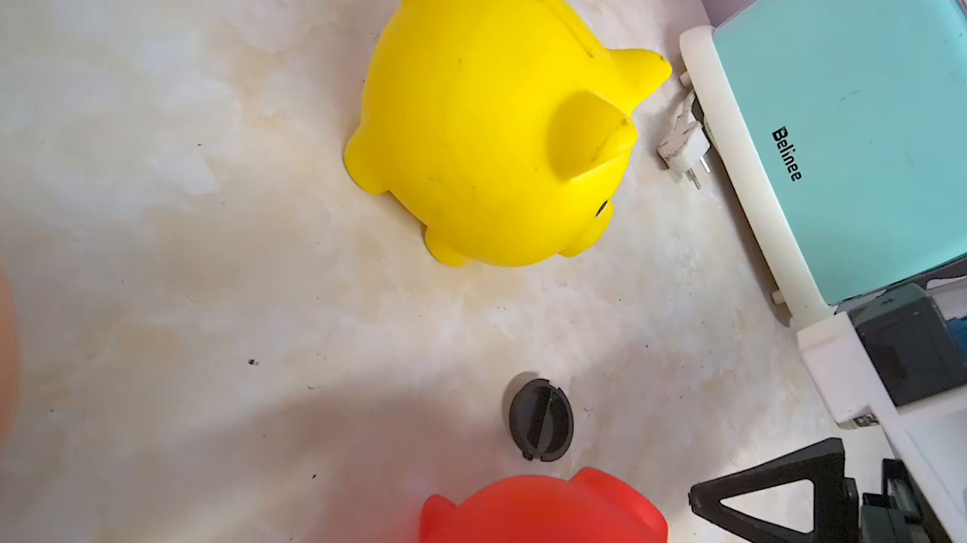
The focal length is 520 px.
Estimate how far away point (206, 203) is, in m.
0.19
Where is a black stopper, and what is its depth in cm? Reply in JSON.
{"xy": [542, 421], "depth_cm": 25.6}
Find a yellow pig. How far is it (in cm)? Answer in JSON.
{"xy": [495, 134], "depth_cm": 18.5}
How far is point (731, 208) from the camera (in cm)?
47.7
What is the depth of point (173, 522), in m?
0.16
